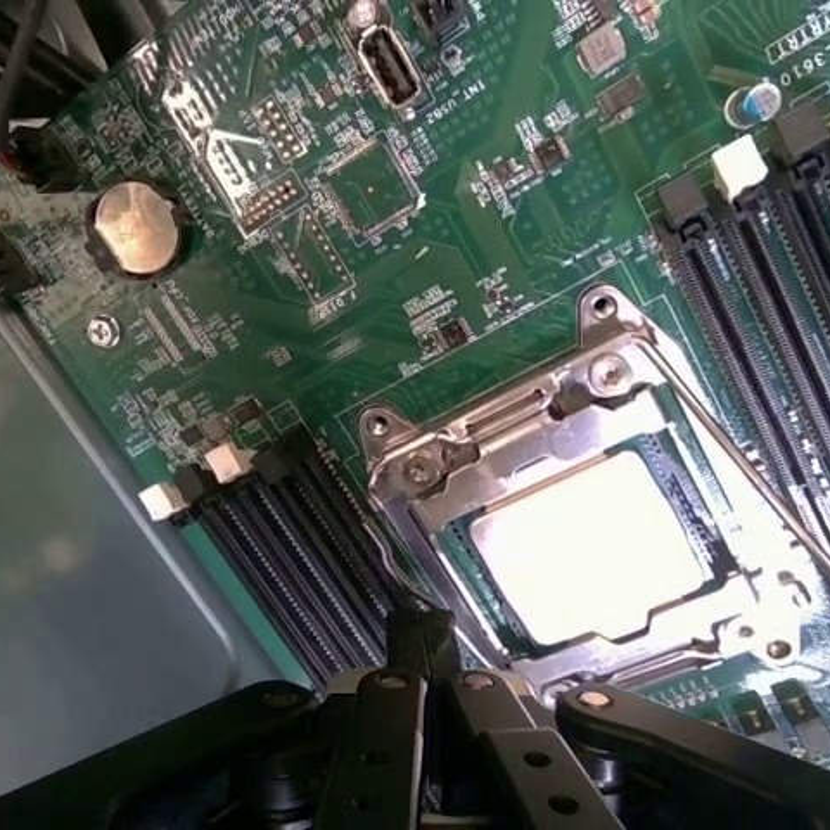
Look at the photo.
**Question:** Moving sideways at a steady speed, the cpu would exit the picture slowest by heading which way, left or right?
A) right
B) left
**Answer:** B

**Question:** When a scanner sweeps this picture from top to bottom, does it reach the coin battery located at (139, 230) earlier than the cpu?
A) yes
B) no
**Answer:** A

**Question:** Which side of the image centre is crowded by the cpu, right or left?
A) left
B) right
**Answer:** B

